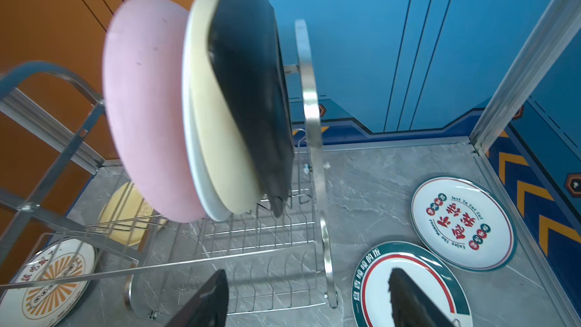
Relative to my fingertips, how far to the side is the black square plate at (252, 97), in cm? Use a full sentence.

The off-center distance of the black square plate at (252, 97) from the gripper centerline is 3.1 cm left.

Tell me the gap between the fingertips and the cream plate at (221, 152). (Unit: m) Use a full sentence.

The cream plate at (221, 152) sits 0.094 m from the gripper's fingertips.

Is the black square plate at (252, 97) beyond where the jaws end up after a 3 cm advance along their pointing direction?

yep

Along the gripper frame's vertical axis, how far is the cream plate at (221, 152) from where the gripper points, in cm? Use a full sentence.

In the end effector's frame, the vertical correction needed to align with the cream plate at (221, 152) is 2.0 cm up.

